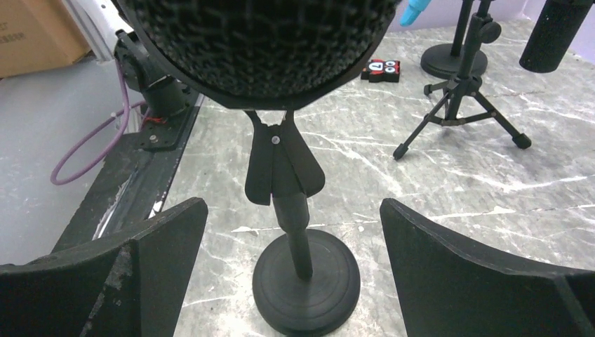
- Tool tip moves 19cm along its heading. Still short of the all-black microphone at (563, 15) afterwards? Return a boolean.
- True
- Which way should I jog the tool to line it up with the black tripod at (464, 84), left or right?
- Right.
- Under 7cm from my fingertips to the round-based stand at (304, 307)? Return a boolean.
- False
